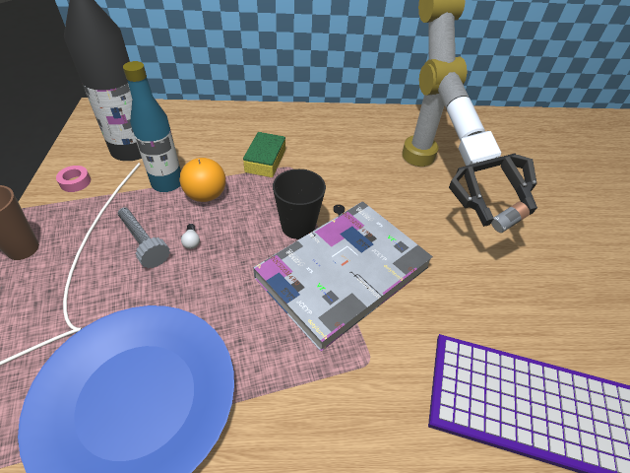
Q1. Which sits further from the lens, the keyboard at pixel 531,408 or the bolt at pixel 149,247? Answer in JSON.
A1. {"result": "bolt"}

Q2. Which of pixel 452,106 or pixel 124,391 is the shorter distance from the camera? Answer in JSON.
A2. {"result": "pixel 124,391"}

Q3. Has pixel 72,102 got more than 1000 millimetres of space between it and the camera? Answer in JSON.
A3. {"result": true}

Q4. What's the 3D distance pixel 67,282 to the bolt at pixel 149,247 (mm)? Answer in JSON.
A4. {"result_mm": 137}

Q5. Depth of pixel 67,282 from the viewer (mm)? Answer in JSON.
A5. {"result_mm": 646}

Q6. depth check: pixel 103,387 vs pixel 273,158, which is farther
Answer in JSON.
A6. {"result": "pixel 273,158"}

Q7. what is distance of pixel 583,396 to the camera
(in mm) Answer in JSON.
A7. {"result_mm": 551}

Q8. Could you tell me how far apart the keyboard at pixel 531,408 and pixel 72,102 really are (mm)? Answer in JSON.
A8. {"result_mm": 2516}

